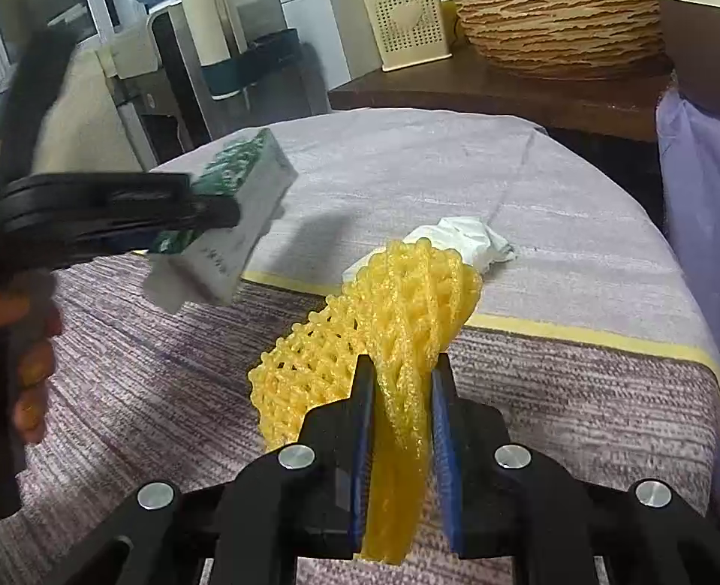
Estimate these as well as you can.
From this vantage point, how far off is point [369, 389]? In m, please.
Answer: 0.106 meters
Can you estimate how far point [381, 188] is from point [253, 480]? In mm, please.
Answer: 353 millimeters
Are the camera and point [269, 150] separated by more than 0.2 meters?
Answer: Yes
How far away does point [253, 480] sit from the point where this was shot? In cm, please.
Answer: 7.4 centimeters
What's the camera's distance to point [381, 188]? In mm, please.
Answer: 403 millimeters
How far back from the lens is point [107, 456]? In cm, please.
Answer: 24.2 centimeters
